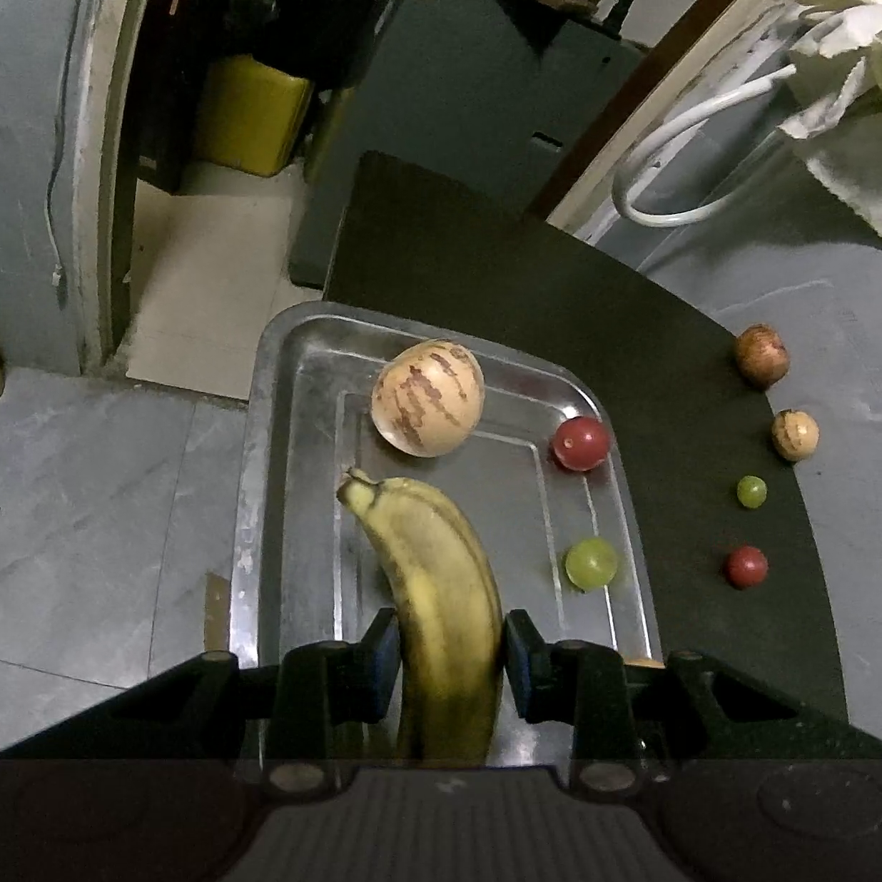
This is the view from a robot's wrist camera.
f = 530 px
If the small red fruit located at (746, 568) is going to bump into the tan fruit located at (429, 397) by moving sideways, it has to move which way in the picture, left or right? Answer in JSON.

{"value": "left"}

If the small red fruit located at (746, 568) were stacked directly on top of the tan fruit located at (429, 397), which way would the small red fruit located at (746, 568) have to shift sideways in the image: left or right? Answer in JSON.

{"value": "left"}

Rebuilding this photo as paper cutout layers, should the small red fruit located at (746, 568) be placed in front of the tan fruit located at (429, 397)? Answer in JSON.

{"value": "no"}

